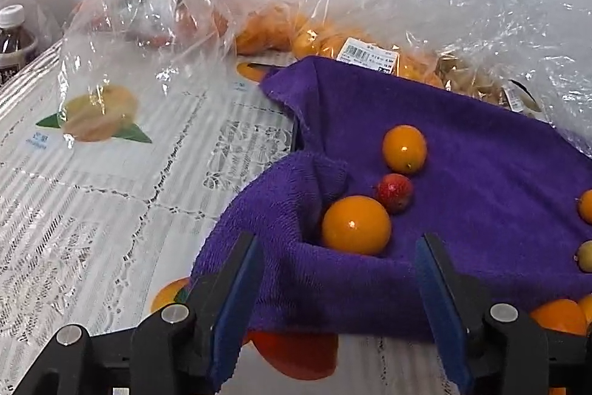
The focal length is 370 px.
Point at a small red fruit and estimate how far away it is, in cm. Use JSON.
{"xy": [395, 192], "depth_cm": 21.9}
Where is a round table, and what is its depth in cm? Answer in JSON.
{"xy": [40, 239], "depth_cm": 13.9}
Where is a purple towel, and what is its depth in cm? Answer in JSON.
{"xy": [466, 138], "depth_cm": 33.7}
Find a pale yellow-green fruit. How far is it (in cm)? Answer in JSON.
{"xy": [591, 256], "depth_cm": 21.9}
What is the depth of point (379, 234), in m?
0.18
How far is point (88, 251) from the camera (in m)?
0.15
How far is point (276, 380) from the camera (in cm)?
12.9
